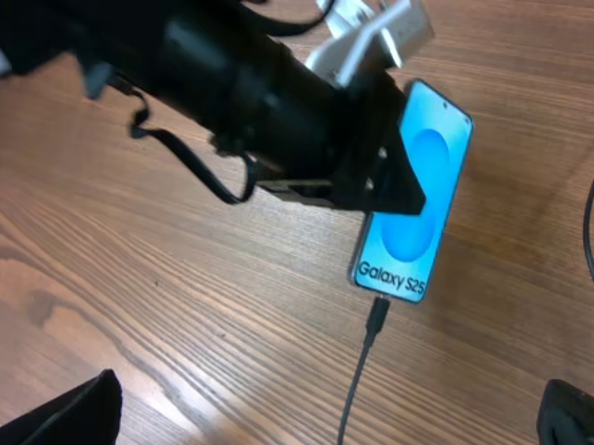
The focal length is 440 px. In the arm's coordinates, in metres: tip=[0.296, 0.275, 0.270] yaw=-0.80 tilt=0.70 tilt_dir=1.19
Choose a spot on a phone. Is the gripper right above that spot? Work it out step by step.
Phone: at (401, 236)
Going straight down, the gripper lands at: (443, 348)
Error right in the image ~ -0.017 m
Error up in the image ~ 0.078 m
Image right, in the arm's axes = (cos(yaw), sin(yaw)) = (cos(-0.80), sin(-0.80)) = (0.697, -0.717)
Image up, in the arm's axes = (-sin(yaw), cos(yaw)) = (0.717, 0.697)
Move = error right * image right + error up * image up = -0.017 * (0.697, -0.717) + 0.078 * (0.717, 0.697) = (0.044, 0.067) m
Target = tip + move = (0.296, 0.275) + (0.044, 0.067) = (0.340, 0.342) m
Length of the move = sqrt(0.044**2 + 0.067**2) = 0.080 m
Lined up (within 0.02 m)? 0.080 >= 0.02, so no
